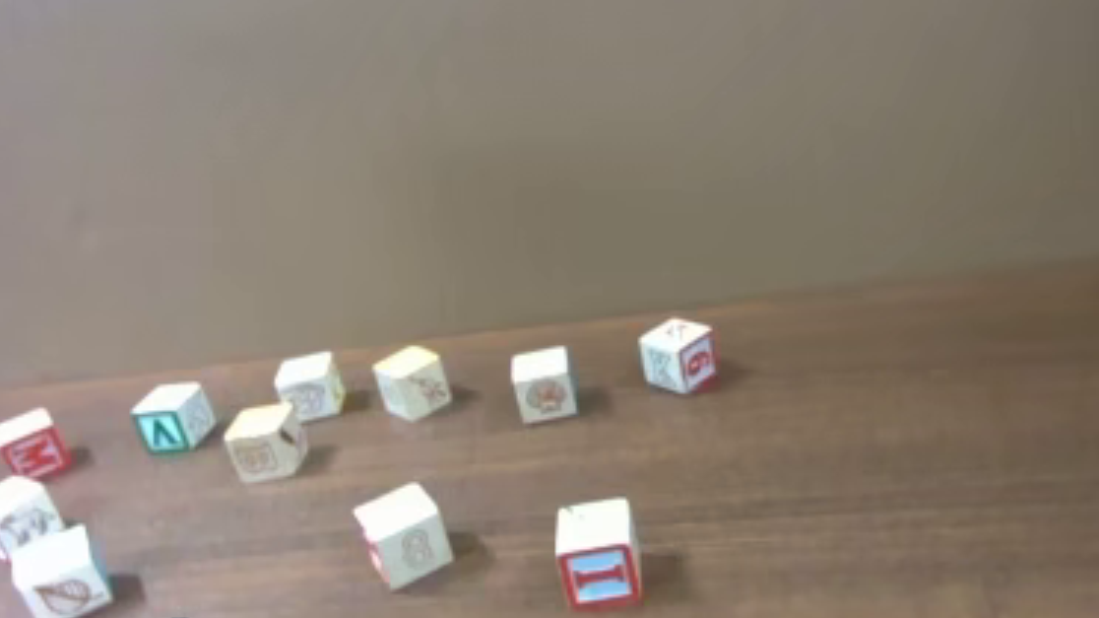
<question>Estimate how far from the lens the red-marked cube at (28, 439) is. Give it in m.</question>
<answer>0.555 m.</answer>
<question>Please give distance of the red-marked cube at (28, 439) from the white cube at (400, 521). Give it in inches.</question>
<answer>11.7 in.</answer>
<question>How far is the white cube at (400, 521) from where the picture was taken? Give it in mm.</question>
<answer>410 mm.</answer>
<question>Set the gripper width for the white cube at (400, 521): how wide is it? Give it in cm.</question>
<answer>3.0 cm.</answer>
